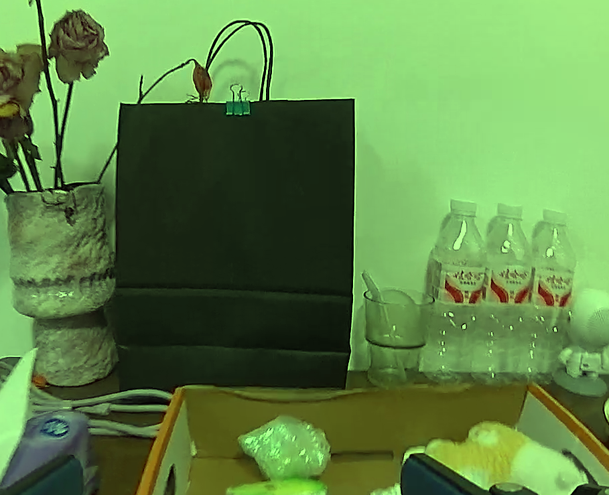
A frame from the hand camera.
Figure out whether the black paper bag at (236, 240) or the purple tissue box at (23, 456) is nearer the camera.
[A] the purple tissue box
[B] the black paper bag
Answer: [A] the purple tissue box
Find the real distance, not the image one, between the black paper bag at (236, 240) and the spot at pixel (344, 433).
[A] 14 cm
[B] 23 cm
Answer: [B] 23 cm
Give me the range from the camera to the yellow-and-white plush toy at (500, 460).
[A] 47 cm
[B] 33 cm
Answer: [B] 33 cm
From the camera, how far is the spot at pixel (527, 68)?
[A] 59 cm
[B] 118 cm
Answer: [A] 59 cm
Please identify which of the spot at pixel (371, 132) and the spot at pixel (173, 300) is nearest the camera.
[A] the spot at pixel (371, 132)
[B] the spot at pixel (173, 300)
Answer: [B] the spot at pixel (173, 300)
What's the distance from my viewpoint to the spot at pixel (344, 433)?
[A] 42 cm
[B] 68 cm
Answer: [A] 42 cm
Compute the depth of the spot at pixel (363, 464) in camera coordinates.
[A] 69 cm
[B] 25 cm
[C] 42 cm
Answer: [C] 42 cm
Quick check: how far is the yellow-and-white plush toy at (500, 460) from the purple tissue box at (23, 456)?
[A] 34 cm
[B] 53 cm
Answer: [A] 34 cm
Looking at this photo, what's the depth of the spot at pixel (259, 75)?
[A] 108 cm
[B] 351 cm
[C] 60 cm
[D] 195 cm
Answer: [C] 60 cm
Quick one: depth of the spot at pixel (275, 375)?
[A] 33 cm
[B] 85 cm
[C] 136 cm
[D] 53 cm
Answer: [D] 53 cm
